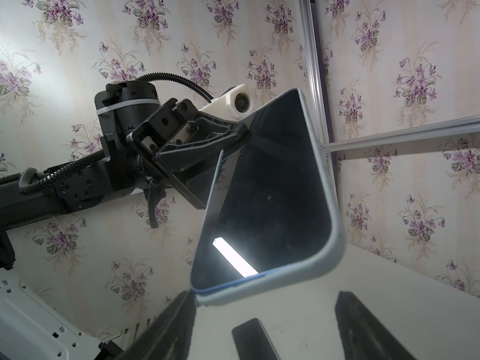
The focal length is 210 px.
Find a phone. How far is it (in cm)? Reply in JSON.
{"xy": [258, 357], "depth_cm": 43.7}
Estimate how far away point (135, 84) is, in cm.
24.9
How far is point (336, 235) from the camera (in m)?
0.07
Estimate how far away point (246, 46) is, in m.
0.74
